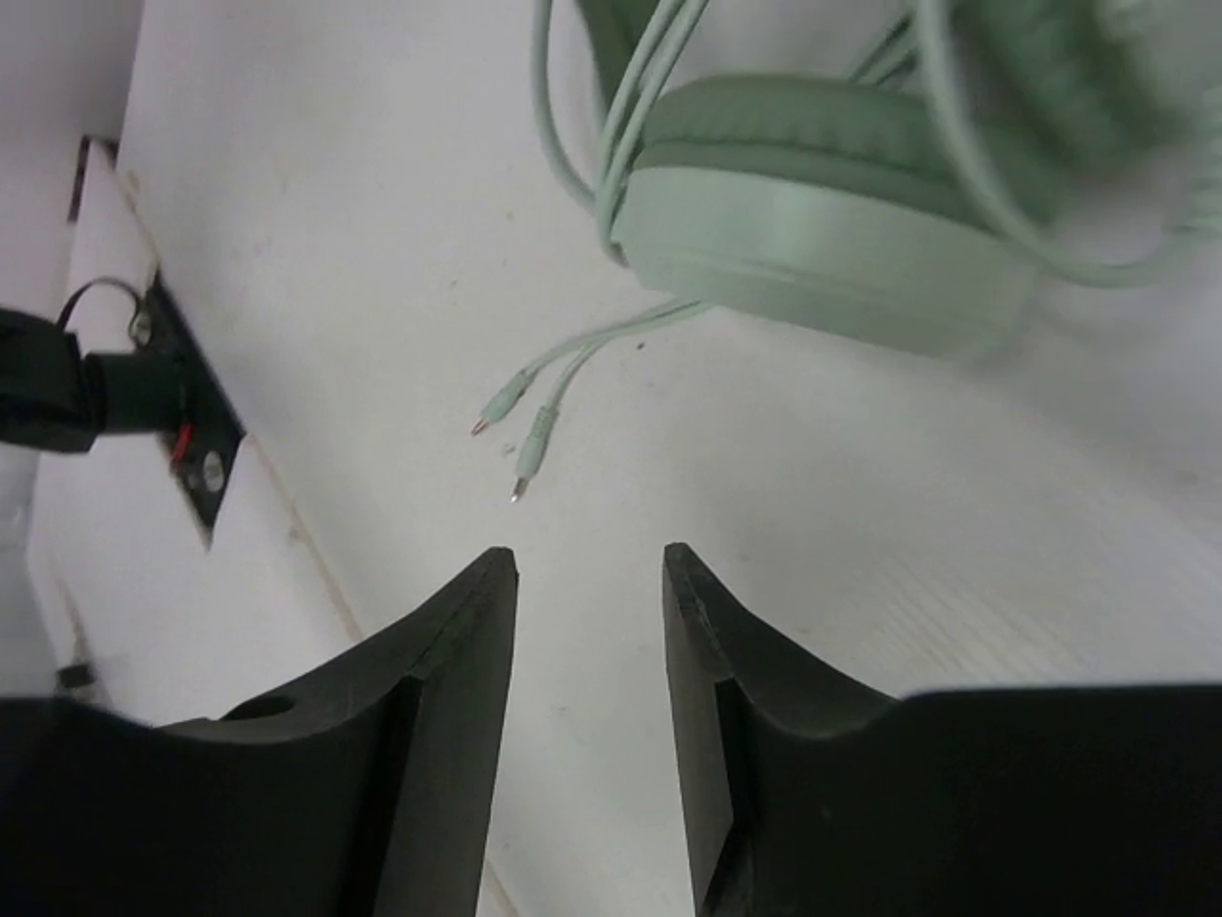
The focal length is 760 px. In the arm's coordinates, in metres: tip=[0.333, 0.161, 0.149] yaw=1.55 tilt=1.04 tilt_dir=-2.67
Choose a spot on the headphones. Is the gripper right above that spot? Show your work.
Headphones: pixel (846, 209)
Spot straight below the gripper: (833, 517)
Gap right in the picture ≈ 0.043 m
Gap up in the picture ≈ 0.067 m
Picture right, in the arm's axes = (cos(yaw), sin(yaw)) = (cos(1.55), sin(1.55)) = (0.021, 1.000)
Picture up, in the arm's axes = (-sin(yaw), cos(yaw)) = (-1.000, 0.021)
Move = gap right · picture right + gap up · picture up = 0.043 · (0.021, 1.000) + 0.067 · (-1.000, 0.021) = (-0.066, 0.044) m
Target = tip + move = (0.333, 0.161) + (-0.066, 0.044) = (0.267, 0.205) m
Length of the move = √((-0.066)² + 0.044²) = 0.079 m
Lined up (within 0.02 m)? 0.079 ≥ 0.02, so no
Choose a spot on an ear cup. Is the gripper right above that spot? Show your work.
Ear cup: pixel (1079, 86)
Spot straight below the gripper: (833, 517)
Gap right in the picture ≈ 0.079 m
Gap up in the picture ≈ 0.085 m
Picture right, in the arm's axes = (cos(yaw), sin(yaw)) = (cos(1.55), sin(1.55)) = (0.021, 1.000)
Picture up, in the arm's axes = (-sin(yaw), cos(yaw)) = (-1.000, 0.021)
Move = gap right · picture right + gap up · picture up = 0.079 · (0.021, 1.000) + 0.085 · (-1.000, 0.021) = (-0.083, 0.081) m
Target = tip + move = (0.333, 0.161) + (-0.083, 0.081) = (0.250, 0.242) m
Length of the move = √((-0.083)² + 0.081²) = 0.116 m
Lined up (within 0.02 m)? 0.116 ≥ 0.02, so no
